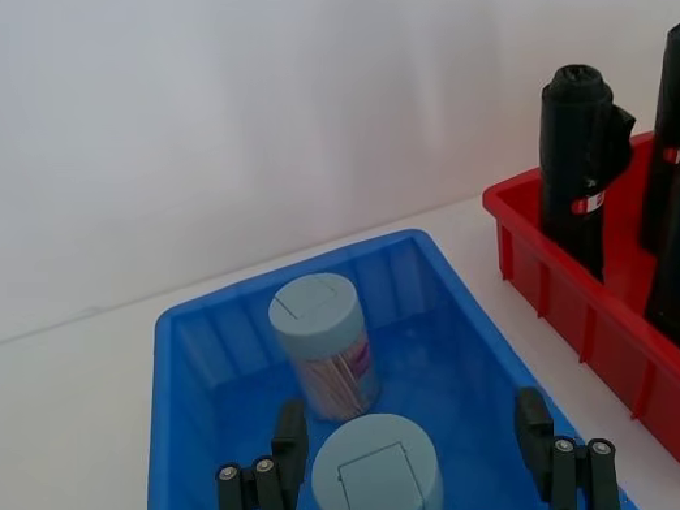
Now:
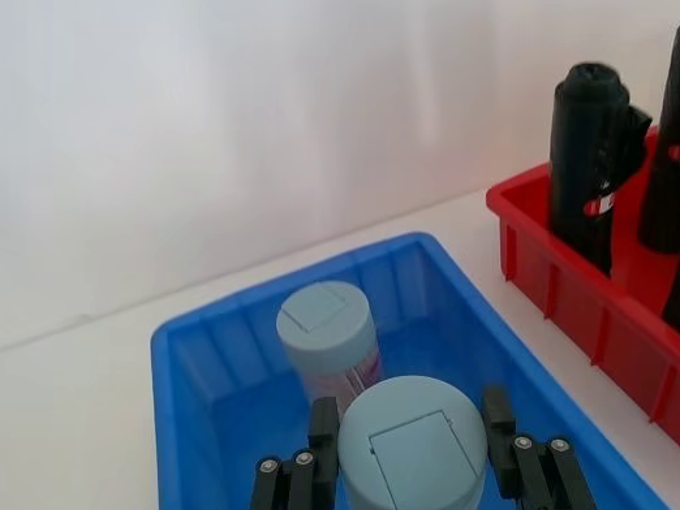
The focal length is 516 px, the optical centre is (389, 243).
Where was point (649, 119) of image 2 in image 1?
[633, 118]
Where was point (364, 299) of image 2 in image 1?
[352, 290]
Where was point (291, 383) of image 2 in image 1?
[288, 372]
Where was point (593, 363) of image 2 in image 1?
[581, 361]
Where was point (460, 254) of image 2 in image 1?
[461, 254]
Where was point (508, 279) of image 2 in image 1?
[505, 278]
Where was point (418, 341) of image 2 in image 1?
[413, 336]
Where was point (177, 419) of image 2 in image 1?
[173, 397]
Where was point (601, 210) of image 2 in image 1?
[588, 209]
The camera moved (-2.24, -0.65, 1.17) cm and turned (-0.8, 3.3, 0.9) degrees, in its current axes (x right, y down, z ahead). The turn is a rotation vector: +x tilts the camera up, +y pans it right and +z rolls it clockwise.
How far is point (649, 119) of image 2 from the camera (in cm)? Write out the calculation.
Match in image 1: (633, 118)
Lens distortion: small
Without the rotation = (633, 118) rotated by (0.8, -3.3, -0.9) degrees = (596, 110)
Parallax in x = 596 - 649 = -53 px
Pixels from centre = 596 - 389 = 207 px
Depth = (focal length * move right - pixels from centre * move ahead) / parallax = (516 * (-2.24) - 207 * 1.17) / (-53) = (-1155.84 - 242.19) / (-53) = -1398.03 / (-53) = 26.4 cm
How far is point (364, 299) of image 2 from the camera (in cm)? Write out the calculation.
Match in image 1: (352, 290)
Lens distortion: small
Without the rotation = (352, 290) rotated by (0.8, -3.3, -0.9) degrees = (323, 284)
Parallax in x = 323 - 364 = -41 px
Pixels from centre = 323 - 389 = -66 px
Depth = (focal length * move right - pixels from centre * move ahead) / parallax = (516 * (-2.24) - (-66) * 1.17) / (-41) = (-1155.84 - (-77.22)) / (-41) = -1078.62 / (-41) = 26.3 cm
